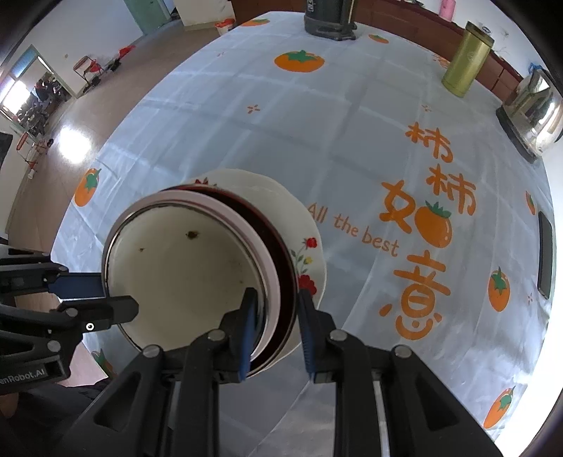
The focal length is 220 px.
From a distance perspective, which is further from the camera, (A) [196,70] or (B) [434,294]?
(A) [196,70]

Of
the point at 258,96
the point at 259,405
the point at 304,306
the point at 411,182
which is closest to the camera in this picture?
the point at 304,306

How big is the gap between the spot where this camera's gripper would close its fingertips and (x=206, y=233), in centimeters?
6.2

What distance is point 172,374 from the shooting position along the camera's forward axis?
6.1cm

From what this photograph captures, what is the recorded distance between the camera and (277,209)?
177 mm

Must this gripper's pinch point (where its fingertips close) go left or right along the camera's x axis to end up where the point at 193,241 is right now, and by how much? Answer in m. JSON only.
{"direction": "left", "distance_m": 0.058}

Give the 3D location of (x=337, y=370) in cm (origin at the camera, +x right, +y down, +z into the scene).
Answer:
(2.2, 4.6, 6.4)

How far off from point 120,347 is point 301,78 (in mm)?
467

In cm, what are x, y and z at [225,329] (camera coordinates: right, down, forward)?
(-2.1, 3.8, 8.5)

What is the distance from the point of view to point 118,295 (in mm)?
117

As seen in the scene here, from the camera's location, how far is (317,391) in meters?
0.169

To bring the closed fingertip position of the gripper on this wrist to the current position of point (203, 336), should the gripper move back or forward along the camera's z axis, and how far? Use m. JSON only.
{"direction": "back", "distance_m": 0.051}

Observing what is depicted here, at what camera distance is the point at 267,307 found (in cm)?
10.6

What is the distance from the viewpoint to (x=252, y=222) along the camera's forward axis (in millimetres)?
116

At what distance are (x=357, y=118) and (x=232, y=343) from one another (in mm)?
286

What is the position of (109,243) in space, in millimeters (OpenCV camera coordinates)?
(-105, 2, 107)

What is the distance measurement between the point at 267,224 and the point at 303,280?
2.50 inches

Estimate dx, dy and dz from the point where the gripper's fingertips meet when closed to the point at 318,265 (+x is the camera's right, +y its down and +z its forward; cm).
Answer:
(3.1, -1.8, 2.8)

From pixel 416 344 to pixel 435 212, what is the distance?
0.146 metres

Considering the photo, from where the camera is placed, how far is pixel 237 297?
147mm

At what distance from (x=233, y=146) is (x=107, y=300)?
218 mm

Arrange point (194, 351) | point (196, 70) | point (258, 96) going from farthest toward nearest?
point (196, 70) → point (258, 96) → point (194, 351)

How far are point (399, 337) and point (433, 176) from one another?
193mm

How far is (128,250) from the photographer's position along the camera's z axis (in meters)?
0.118

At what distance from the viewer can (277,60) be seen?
290 mm

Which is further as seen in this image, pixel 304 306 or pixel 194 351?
pixel 304 306
